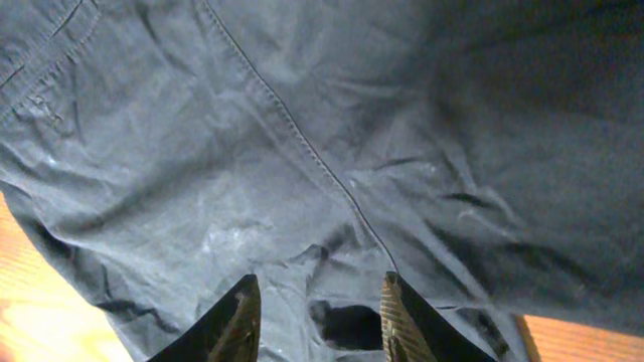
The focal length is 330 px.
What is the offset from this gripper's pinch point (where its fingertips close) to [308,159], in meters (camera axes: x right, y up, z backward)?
(-0.006, 0.046, -0.086)

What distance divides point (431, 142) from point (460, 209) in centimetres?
3.9

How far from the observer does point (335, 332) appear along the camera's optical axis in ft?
0.71

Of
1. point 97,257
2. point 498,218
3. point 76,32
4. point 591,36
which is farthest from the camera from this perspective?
point 97,257

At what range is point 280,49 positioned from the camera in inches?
6.47

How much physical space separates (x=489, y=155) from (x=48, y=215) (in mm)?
311

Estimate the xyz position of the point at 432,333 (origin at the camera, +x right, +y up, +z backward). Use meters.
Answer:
(0.021, -0.029, -0.061)

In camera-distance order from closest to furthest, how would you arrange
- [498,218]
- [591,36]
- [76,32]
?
[591,36]
[498,218]
[76,32]

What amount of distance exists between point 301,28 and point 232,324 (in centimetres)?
13.9

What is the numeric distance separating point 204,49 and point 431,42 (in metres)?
0.12

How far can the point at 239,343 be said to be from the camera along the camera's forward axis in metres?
0.07

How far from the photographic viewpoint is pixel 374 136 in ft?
0.55

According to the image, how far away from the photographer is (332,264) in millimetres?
198

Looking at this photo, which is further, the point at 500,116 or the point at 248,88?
the point at 248,88

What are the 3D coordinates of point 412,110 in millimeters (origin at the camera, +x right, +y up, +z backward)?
(45, 34, -158)

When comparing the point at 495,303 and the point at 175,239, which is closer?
the point at 495,303

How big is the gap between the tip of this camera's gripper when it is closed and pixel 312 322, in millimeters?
140

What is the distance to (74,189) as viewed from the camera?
0.774 ft

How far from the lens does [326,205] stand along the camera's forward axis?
0.19m

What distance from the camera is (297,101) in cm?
17.1

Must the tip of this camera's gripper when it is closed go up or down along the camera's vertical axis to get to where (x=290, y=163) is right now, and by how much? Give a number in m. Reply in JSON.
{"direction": "up", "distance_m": 0.044}

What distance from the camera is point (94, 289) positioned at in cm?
27.3

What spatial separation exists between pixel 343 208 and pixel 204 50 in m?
0.12

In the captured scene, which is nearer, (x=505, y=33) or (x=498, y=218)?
(x=505, y=33)

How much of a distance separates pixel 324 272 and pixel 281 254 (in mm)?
30

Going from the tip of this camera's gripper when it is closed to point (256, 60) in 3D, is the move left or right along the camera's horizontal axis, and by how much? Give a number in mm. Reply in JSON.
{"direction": "left", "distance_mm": 33}

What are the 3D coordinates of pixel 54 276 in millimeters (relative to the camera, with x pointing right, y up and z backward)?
(-230, -84, -281)
